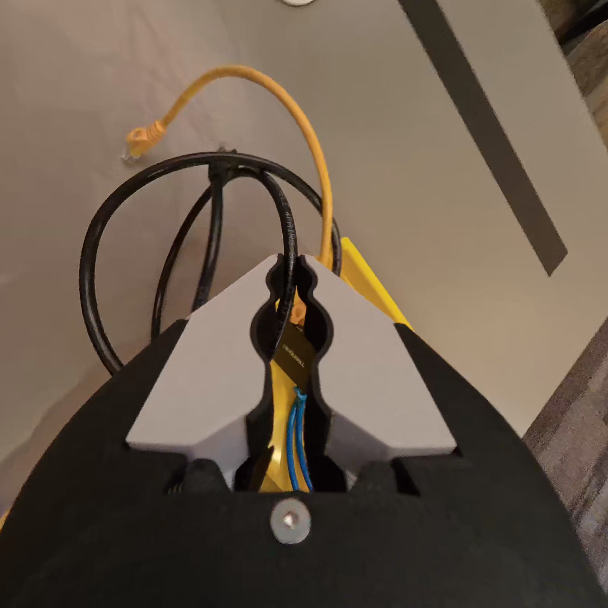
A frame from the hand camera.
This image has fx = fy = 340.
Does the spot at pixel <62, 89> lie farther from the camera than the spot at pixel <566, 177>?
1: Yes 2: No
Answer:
2
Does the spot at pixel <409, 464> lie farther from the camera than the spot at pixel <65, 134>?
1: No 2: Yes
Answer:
1
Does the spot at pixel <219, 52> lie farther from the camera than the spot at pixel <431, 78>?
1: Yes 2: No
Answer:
2
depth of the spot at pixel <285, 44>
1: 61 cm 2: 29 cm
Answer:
2
